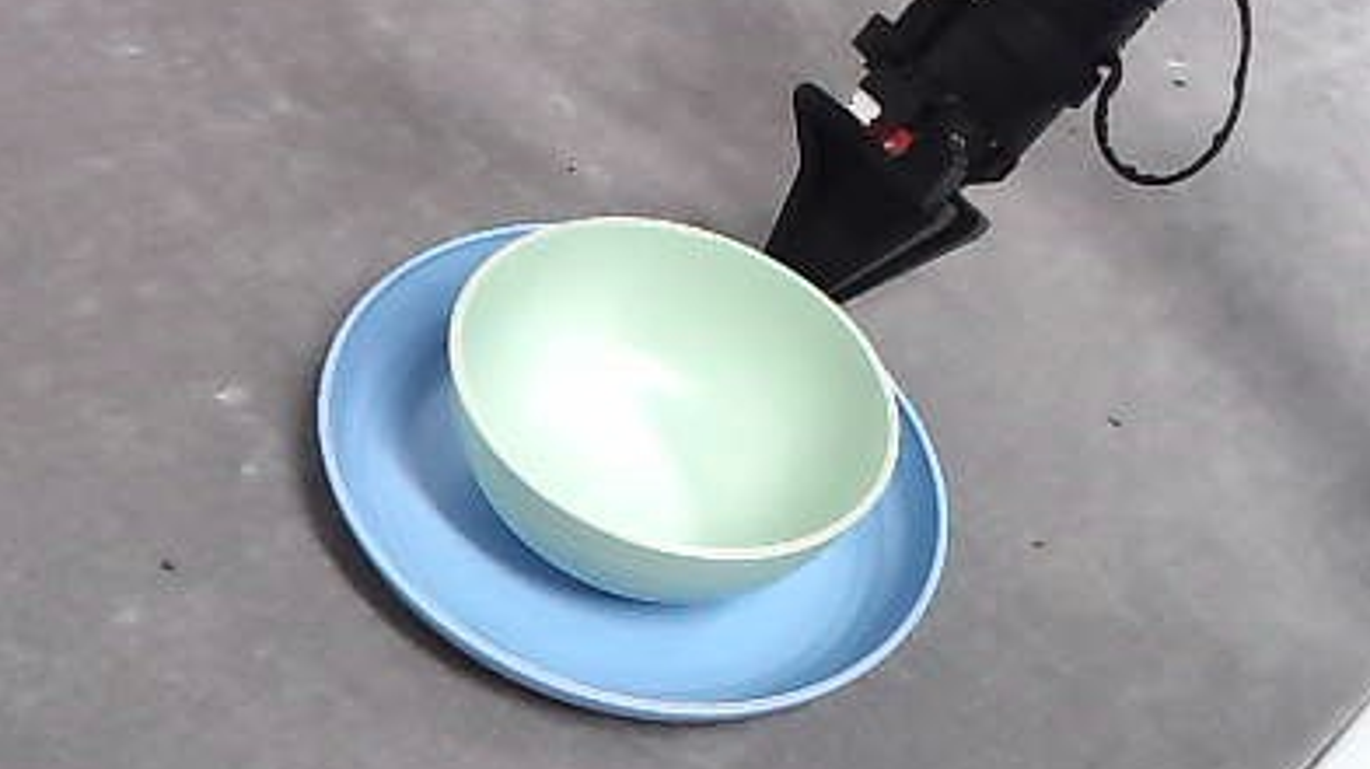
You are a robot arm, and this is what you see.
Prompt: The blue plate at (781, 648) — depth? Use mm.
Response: 470 mm

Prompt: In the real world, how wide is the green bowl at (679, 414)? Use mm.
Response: 136 mm

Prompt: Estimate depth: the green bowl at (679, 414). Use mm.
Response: 523 mm

